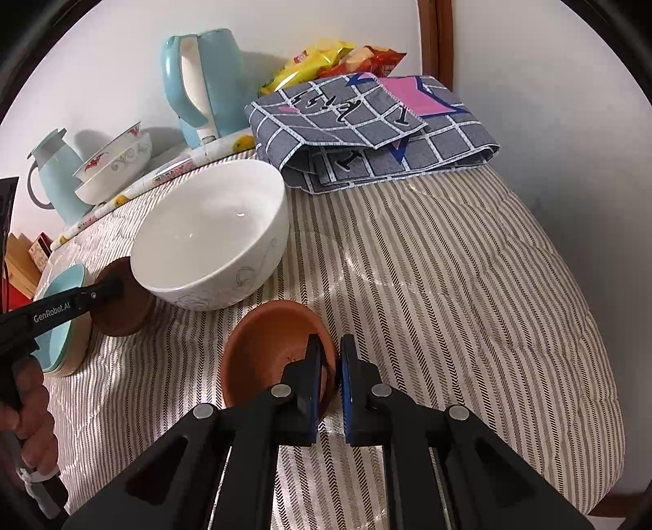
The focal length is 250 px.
Prompt: distance from camera to the orange saucer at (268,350)?
Response: The depth is 127 millimeters.

Prompt: For the folded checked cloth at (375,135) and the brown saucer at (122,309), whose distance to the camera is larger?
Response: The folded checked cloth lies farther out.

Prompt: Guess how far the white bowl at (212,236) is from the lens.
Response: 190 millimeters, roughly.

Prompt: Which is nearer to us in this shot, point (481,217) or point (285,224)?
Response: That's point (285,224).

Prompt: Say which is more distant from the camera: point (495,113) or point (269,338).
Response: Point (495,113) is deeper.

Prompt: Let me know the depth of point (371,290).
Response: It's about 166 millimeters away.

Prompt: Estimate the distance between the camera and point (166,109).
Response: Maybe 354 millimeters.

Prompt: Looking at this photo, what's the depth of point (213,322)?
Response: Estimated at 166 millimeters.

